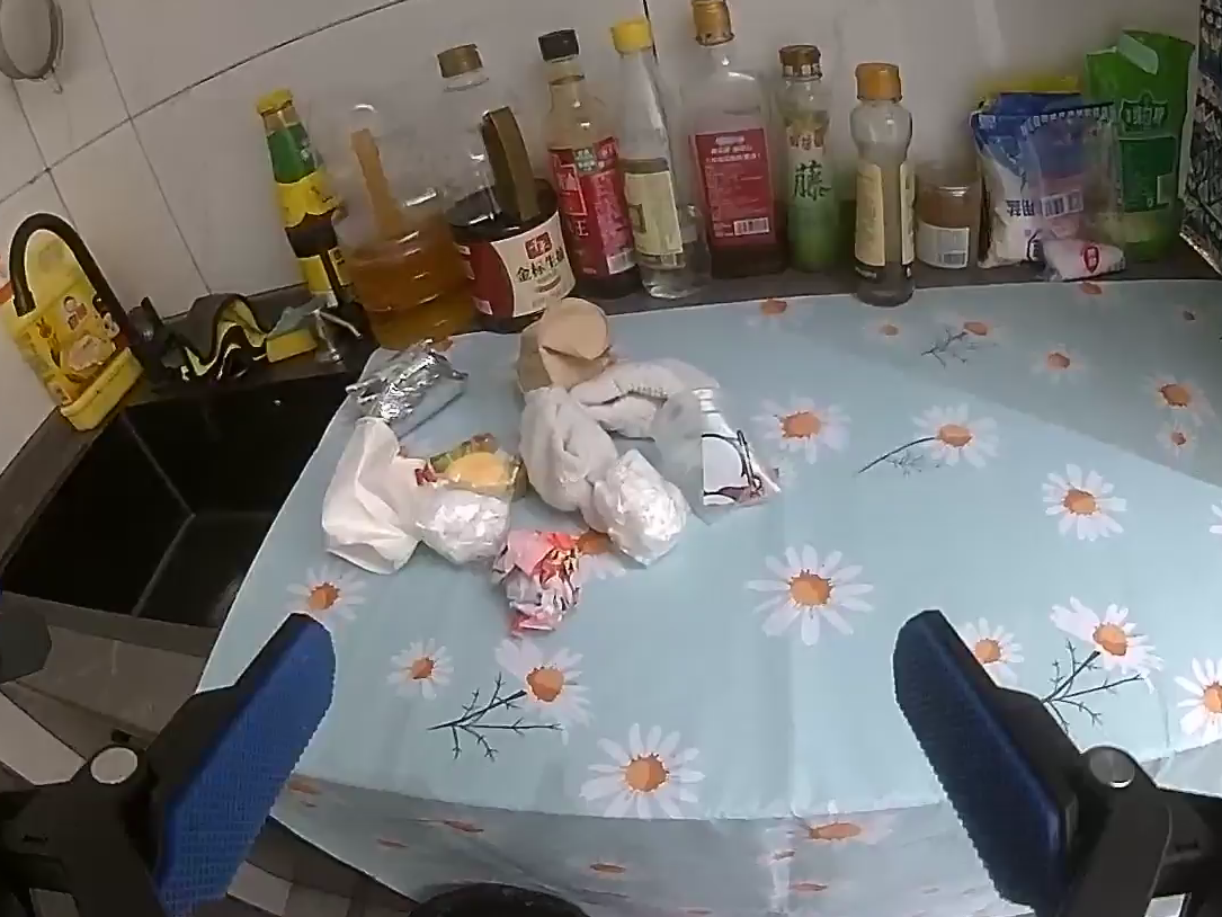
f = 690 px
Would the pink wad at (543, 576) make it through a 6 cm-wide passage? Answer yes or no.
yes
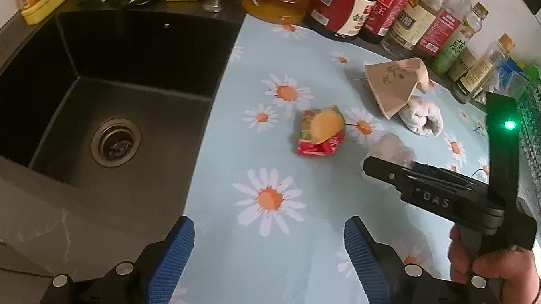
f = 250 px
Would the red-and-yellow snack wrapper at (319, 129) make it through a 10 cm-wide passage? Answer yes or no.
yes
